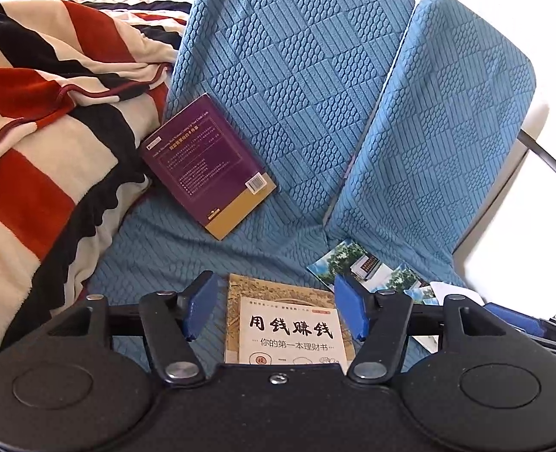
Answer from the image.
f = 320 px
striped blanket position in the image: x=31, y=135
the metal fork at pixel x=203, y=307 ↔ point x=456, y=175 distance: Can't see any metal fork
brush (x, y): Not found
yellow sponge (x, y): No yellow sponge in this image
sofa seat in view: Yes
